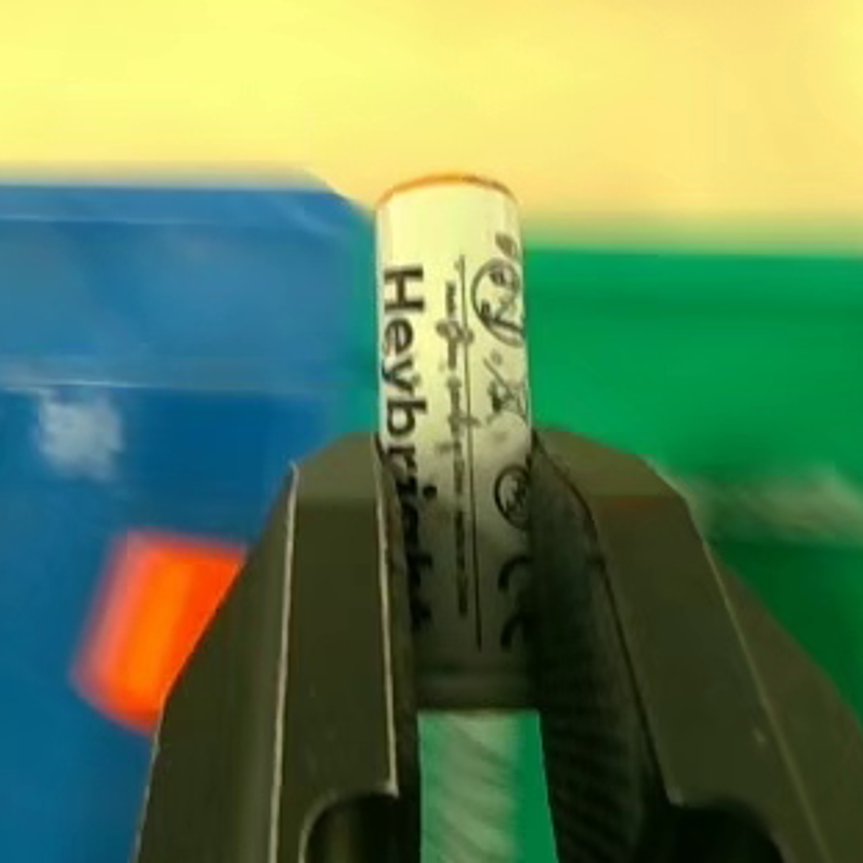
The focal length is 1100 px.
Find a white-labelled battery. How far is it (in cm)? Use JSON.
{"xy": [455, 385], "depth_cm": 9.1}
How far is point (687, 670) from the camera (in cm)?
6.2
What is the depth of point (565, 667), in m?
0.07
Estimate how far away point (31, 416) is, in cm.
24.8
